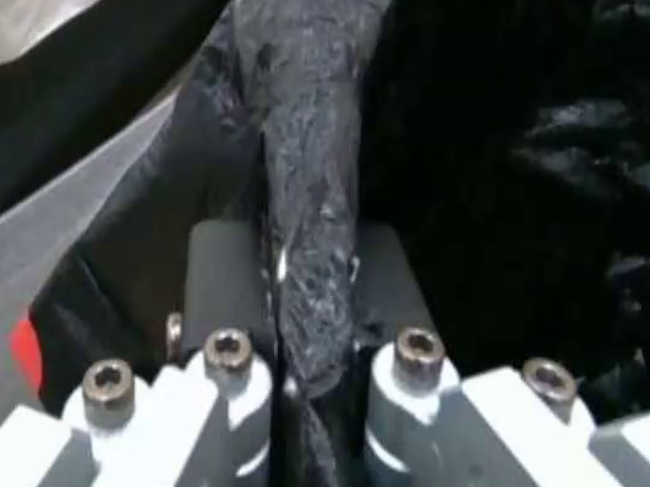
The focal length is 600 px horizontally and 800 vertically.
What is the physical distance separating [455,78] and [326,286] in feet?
0.351

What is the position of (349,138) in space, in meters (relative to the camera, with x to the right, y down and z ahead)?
(0.004, -0.015, 0.115)

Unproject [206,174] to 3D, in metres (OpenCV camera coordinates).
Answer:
(-0.029, -0.013, 0.142)

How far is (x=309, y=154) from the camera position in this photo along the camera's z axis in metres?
0.111

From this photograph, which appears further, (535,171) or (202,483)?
(535,171)

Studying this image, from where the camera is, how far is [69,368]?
171 mm

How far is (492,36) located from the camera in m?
0.188

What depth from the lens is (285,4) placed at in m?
0.131

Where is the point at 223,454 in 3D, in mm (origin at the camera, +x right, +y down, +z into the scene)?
(-15, 23, 86)

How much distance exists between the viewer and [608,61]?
7.98 inches

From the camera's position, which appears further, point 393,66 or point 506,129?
point 506,129

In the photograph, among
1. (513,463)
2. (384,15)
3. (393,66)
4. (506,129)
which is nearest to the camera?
(513,463)

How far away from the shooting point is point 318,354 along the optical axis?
95 mm

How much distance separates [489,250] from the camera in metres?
0.232

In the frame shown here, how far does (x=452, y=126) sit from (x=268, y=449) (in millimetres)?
130

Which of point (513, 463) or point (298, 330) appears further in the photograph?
point (298, 330)

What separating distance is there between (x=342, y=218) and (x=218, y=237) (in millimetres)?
26

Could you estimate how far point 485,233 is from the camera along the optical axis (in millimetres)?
229

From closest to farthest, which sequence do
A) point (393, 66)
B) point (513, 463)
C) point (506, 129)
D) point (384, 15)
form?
point (513, 463)
point (384, 15)
point (393, 66)
point (506, 129)

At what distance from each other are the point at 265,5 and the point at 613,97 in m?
0.131

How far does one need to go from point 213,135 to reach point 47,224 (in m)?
0.348

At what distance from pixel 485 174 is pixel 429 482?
0.461 ft

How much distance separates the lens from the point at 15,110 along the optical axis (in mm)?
395
